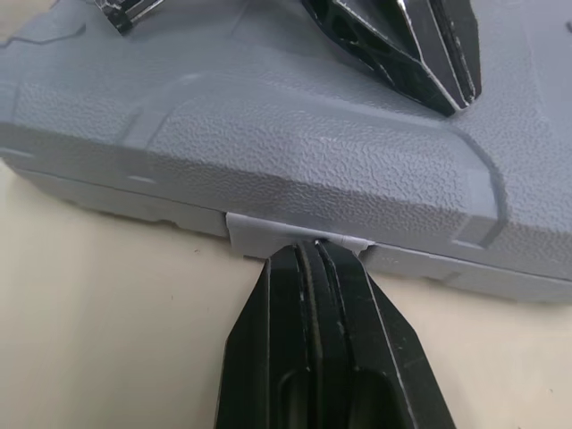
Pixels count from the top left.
What's the depth of the small latch near column 246, row 236 in this frame?
a) 98 mm b) 17 mm c) 54 mm d) 30 mm
a
So how far away from us is the surface at column 292, row 32 in this picture?
a) 104 mm b) 71 mm
a
Is the surface at column 388, row 301 in front of the surface at column 111, row 226, as seen from the camera?
a) No b) Yes
b
camera to the surface at column 539, row 143 distance pls
a) 87 mm b) 326 mm c) 169 mm
a
For this image, determine the depth of the surface at column 267, row 38.
a) 101 mm b) 162 mm
a
